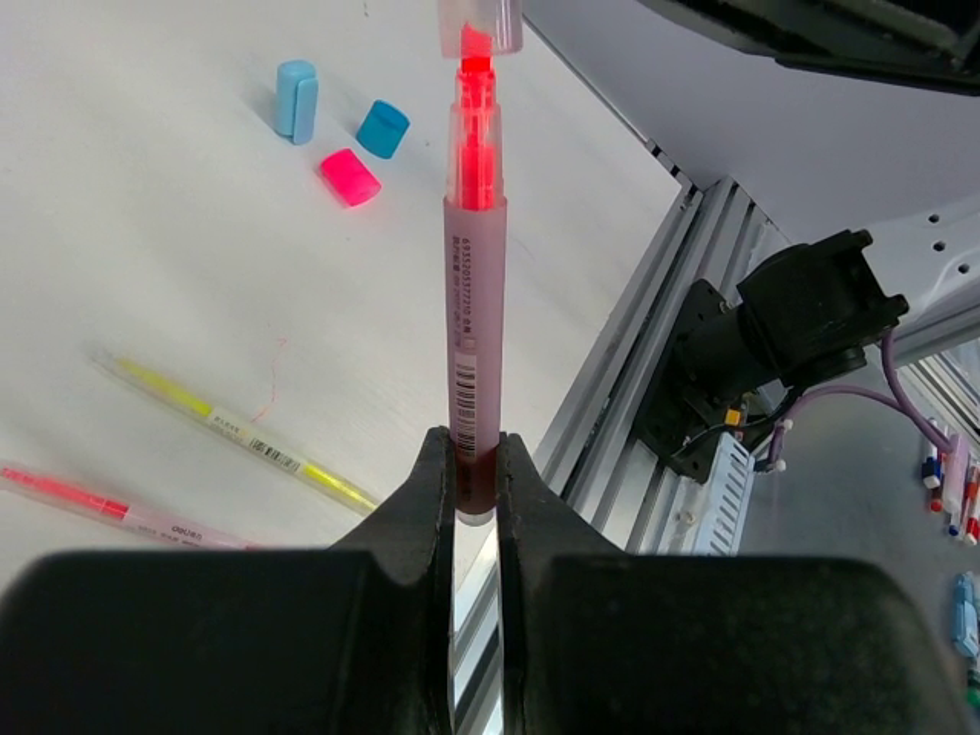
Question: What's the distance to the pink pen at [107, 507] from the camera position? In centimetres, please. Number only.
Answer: 23.5

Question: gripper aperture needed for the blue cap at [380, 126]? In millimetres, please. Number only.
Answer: 26

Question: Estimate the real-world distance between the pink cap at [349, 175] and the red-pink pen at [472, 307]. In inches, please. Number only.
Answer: 11.3

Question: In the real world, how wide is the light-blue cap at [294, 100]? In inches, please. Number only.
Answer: 0.9

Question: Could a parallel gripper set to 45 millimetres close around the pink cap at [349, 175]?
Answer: Yes.

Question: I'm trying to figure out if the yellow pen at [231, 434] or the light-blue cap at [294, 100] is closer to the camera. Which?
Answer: yellow pen

